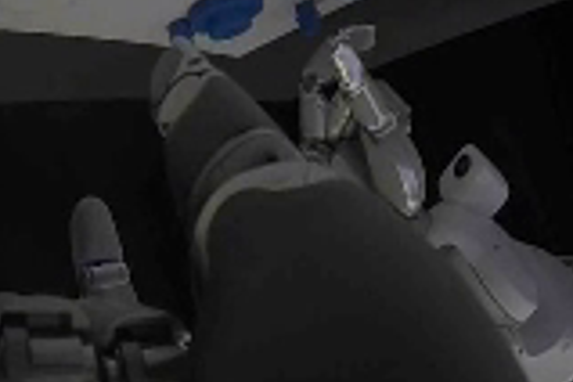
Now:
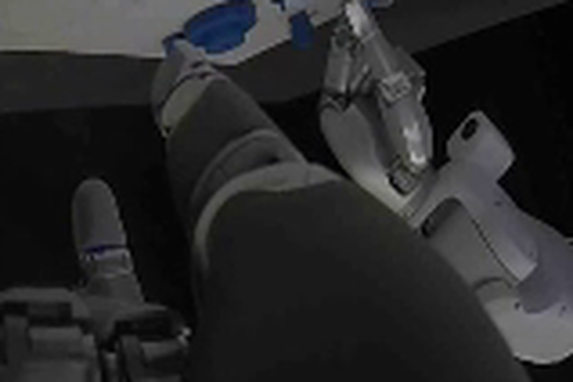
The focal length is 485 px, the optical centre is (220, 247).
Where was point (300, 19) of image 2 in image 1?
[307, 8]
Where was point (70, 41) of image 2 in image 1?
[72, 22]
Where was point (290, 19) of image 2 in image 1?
[296, 7]
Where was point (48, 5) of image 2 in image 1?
out of view
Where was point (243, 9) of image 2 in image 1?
out of view
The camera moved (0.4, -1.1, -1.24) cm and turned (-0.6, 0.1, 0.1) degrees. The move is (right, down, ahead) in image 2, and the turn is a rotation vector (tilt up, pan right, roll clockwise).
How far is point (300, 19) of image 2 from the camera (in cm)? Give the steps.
Same point in image 1: (307, 8)
Lens distortion: too large to triangulate
Depth by eye ≈ 42.2 cm
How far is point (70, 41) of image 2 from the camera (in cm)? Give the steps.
Same point in image 1: (72, 22)
Lens distortion: too large to triangulate
Depth by eye ≈ 33.4 cm
